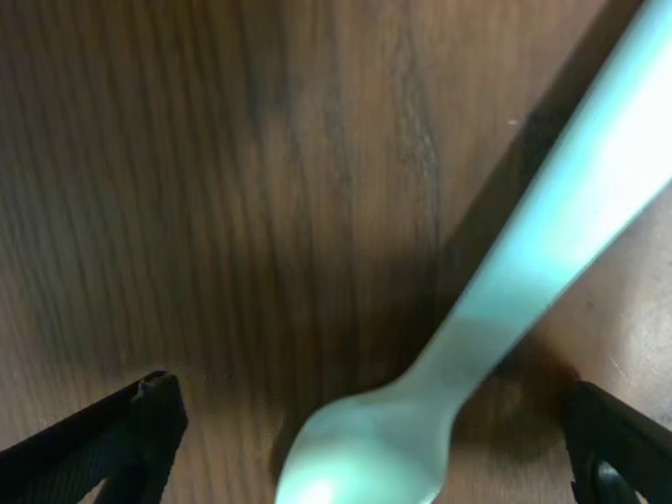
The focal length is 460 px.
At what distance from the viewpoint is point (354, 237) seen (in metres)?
0.10

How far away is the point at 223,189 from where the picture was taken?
10.2cm

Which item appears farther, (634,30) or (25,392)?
(25,392)

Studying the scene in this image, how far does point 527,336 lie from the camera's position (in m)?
0.09

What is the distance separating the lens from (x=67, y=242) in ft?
0.39

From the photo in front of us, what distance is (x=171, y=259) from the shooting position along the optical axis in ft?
0.36

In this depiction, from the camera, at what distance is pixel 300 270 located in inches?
4.04

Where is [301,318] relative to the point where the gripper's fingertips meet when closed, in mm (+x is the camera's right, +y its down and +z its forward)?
(-14, -19, 11)

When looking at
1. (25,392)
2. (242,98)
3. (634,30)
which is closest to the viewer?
(634,30)

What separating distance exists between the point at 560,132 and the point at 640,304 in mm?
37

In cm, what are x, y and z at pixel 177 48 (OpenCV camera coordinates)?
(-3.3, -4.2, 9.6)

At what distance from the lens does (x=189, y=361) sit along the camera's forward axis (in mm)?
119

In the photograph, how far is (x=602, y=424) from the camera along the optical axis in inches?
3.06

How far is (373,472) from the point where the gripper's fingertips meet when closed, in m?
0.02

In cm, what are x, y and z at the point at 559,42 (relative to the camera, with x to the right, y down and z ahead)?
(3.9, -3.7, 7.6)

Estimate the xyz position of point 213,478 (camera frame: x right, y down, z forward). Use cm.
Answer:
(-3.4, 6.3, 12.8)

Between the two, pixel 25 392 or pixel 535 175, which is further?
pixel 25 392

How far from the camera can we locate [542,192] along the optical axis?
0.08m

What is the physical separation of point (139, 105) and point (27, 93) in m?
0.03

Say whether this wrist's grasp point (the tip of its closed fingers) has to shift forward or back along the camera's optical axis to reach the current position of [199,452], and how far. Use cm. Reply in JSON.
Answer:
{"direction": "forward", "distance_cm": 3.2}

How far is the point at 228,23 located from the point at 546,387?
10.0 centimetres

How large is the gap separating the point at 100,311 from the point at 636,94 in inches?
5.05

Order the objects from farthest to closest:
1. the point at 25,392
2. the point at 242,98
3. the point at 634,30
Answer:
the point at 25,392
the point at 242,98
the point at 634,30

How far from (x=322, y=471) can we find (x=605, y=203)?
82 mm

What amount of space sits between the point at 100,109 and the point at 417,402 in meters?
0.10

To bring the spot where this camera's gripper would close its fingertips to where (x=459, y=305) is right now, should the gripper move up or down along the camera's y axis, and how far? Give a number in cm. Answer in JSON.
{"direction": "up", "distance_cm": 2.4}
